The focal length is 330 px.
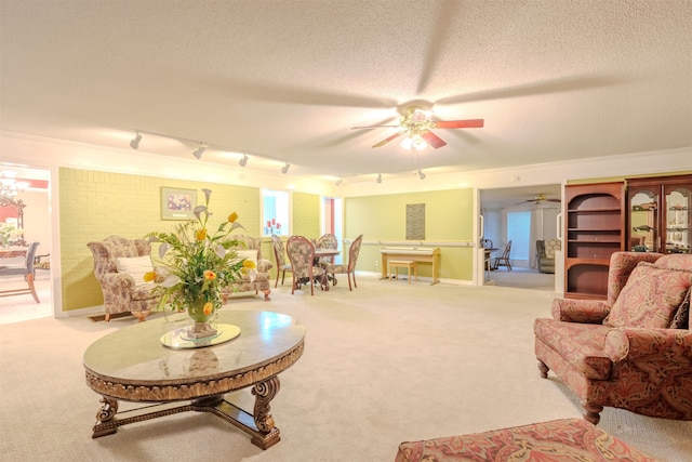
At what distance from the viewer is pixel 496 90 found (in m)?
2.91

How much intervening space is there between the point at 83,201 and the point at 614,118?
684 centimetres

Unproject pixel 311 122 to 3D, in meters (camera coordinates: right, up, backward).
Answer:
(-0.39, 1.25, -3.79)

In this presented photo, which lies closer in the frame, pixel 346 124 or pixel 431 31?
pixel 431 31

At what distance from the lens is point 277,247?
663 cm

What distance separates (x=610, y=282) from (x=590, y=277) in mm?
3579

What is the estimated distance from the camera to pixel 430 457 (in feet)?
3.30

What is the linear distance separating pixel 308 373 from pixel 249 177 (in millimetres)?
4992

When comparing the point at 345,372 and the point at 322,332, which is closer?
the point at 345,372

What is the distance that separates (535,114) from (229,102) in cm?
318

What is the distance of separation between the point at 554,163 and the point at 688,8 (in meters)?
4.66

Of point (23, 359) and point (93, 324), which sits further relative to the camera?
point (93, 324)

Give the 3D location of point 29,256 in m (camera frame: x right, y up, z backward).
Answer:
(-5.18, -0.43, -5.38)

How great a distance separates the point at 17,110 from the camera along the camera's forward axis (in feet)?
11.0

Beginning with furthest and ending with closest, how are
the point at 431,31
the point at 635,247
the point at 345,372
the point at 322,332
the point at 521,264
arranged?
1. the point at 521,264
2. the point at 635,247
3. the point at 322,332
4. the point at 345,372
5. the point at 431,31

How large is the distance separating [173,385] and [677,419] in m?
2.69

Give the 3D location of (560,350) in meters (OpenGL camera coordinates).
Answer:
(1.42, -0.79, -2.17)

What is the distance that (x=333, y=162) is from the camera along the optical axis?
6082mm

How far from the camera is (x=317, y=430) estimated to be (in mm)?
1931

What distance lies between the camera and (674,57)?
2369 mm

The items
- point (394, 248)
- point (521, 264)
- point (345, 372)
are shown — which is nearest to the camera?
point (345, 372)

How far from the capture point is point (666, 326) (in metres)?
2.04

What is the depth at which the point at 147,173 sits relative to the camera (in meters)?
5.33
